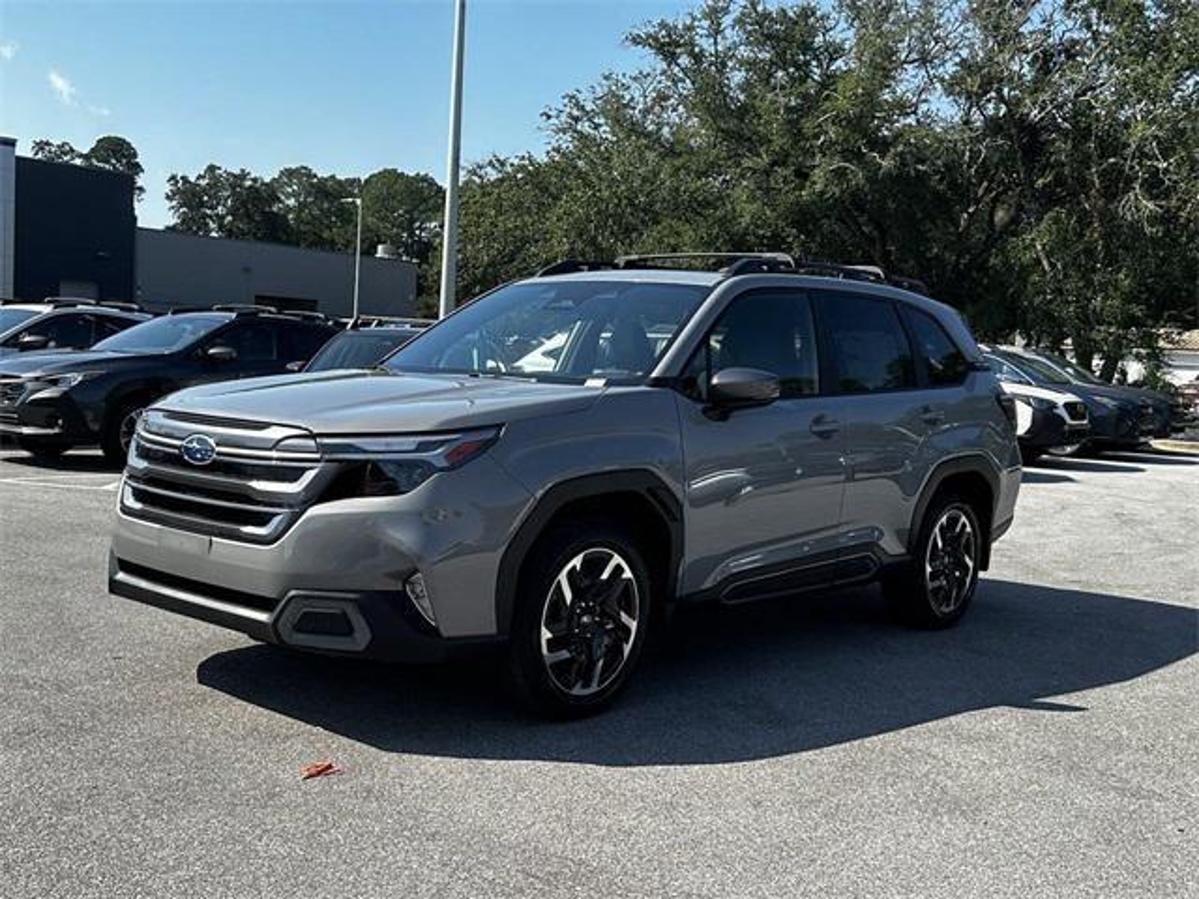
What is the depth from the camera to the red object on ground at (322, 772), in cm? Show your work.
Edge pixels: (299, 776), (339, 766)
Physical size parallel to the image plane: about 13.7 cm
Size in pixels = sqrt((339 - 299)^2 + (776 - 766)^2) = 41 px
Focal length: about 1220 px
Depth = focal length * physical size / size in pixels = 1220 * 13.7 / 41 = 407.7 cm
